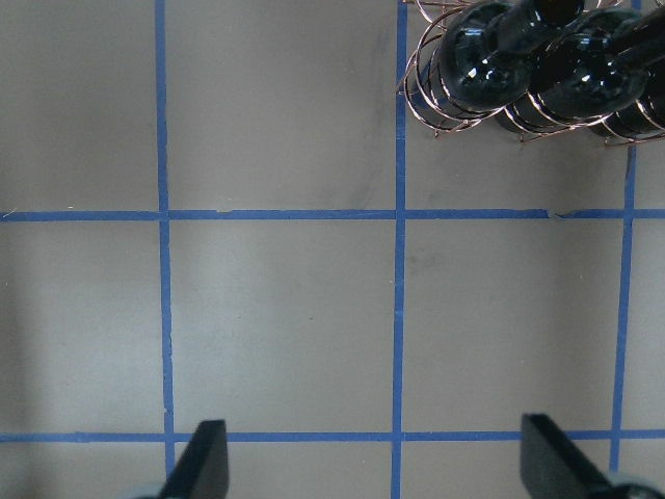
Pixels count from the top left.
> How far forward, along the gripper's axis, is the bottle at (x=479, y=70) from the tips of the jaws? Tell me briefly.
Looks like 17.2 cm.
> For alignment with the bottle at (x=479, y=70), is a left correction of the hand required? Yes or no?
no
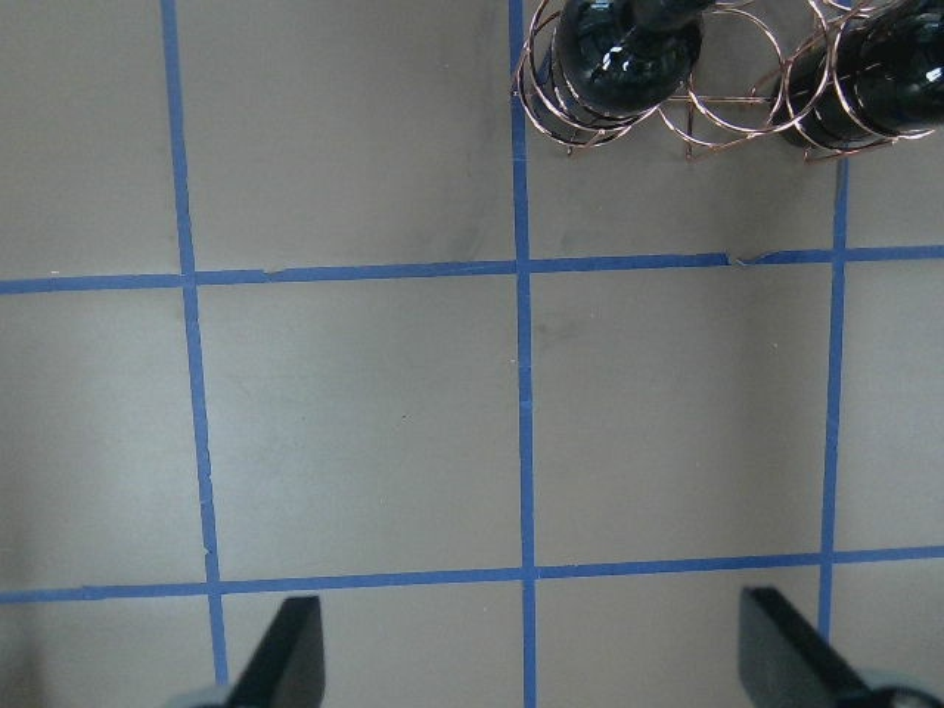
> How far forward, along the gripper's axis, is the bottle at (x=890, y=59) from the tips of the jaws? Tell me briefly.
Looks like 21.2 cm.
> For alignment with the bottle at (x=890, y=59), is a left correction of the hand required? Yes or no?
no
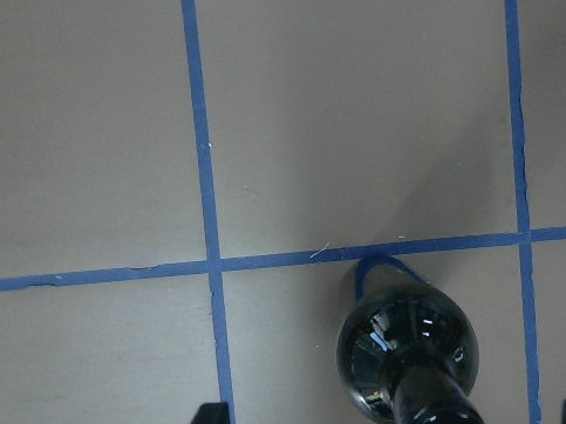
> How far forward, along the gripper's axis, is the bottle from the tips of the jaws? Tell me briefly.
Looks like 8.8 cm.
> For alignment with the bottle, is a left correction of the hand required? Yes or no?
no
